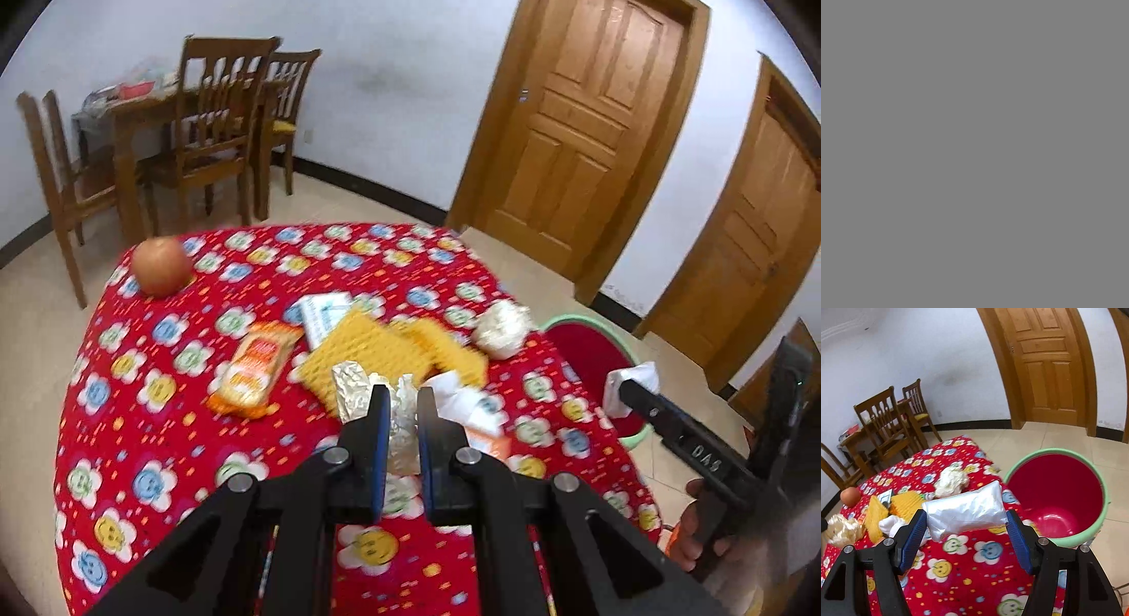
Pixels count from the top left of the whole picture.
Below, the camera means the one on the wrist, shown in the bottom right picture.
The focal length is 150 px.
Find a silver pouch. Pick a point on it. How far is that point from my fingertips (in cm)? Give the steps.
Where the fingertips would meet: pixel (968, 514), depth: about 12.9 cm
Silver pouch: pixel (967, 511), depth: about 11.2 cm
Forward = object depth - fingertip depth = 11.2 - 12.9 = -1.7 cm
Right of the fingertips: about -0.1 cm
Down from the fingertips: about -0.7 cm
Total distance = sqrt(forward^2 + right^2 + down^2) = sqrt((-1.7)^2 + (-0.1)^2 + (-0.7)^2) = 1.8 cm
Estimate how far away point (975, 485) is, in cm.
28.8
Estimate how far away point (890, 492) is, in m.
0.335
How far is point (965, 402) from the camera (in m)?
1.782
